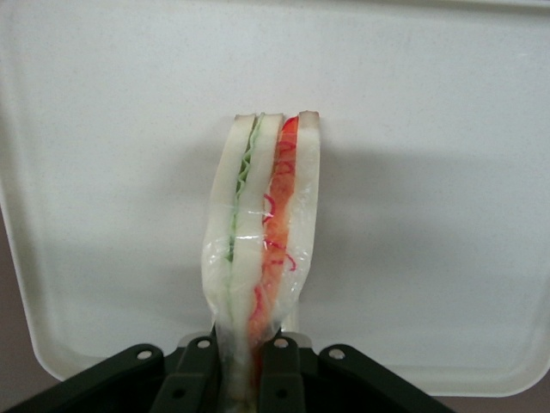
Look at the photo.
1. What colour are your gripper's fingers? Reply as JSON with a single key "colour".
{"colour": "black"}
2. Quick one: depth of the spot at (416, 213)?
21.6 cm
3. How far away does the spot at (179, 95) sit from the point where this was shot?
19.0 cm
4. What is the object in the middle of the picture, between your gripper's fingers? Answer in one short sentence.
It is a sandwich wrapped in clear plastic.
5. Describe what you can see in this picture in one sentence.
A black gripper reaches in from the bottom edge around a plastic-wrapped white-bread sandwich with green and orange-red fillings, above a white tray.
6. Which sits closer to the camera, the spot at (69, 82) or the sandwich at (262, 242), in this frame?
the sandwich at (262, 242)
7. Length of the straight line joining the sandwich at (262, 242) and the spot at (64, 240)?
15.7 cm
